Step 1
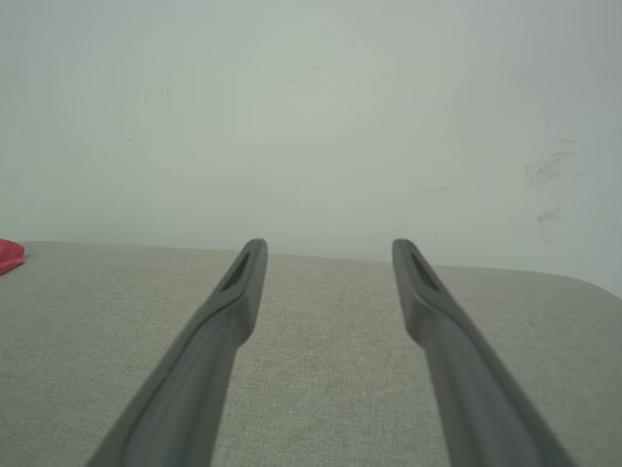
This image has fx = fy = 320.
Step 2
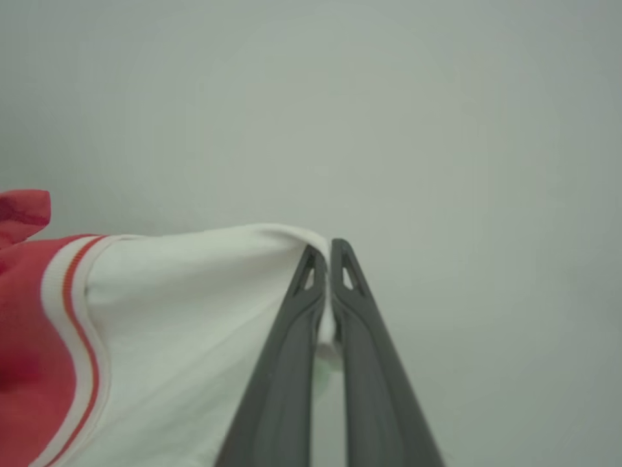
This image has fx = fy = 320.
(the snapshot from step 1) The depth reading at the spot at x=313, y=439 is 9 in.
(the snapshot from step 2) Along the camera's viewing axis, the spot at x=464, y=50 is 12 in out.
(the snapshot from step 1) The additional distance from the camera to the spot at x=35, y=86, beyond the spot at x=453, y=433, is 24 in.
